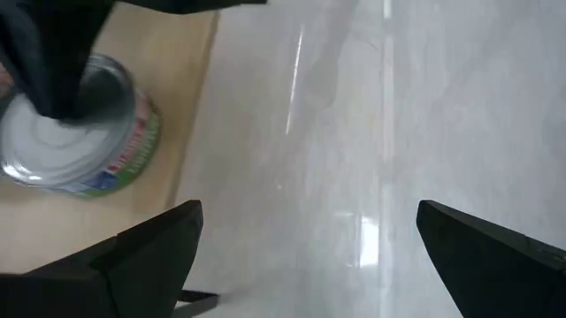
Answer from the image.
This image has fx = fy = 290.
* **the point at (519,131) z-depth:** 31.8 centimeters.
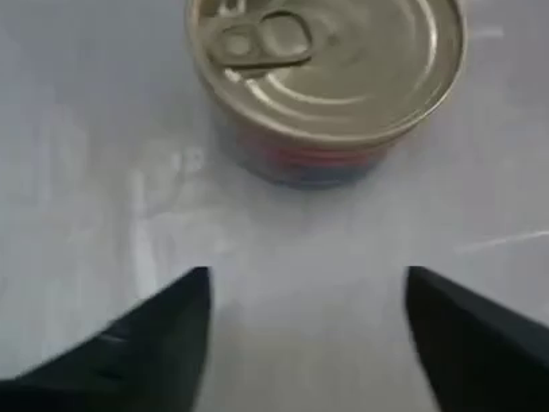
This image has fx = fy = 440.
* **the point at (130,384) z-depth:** 5.7 centimeters.
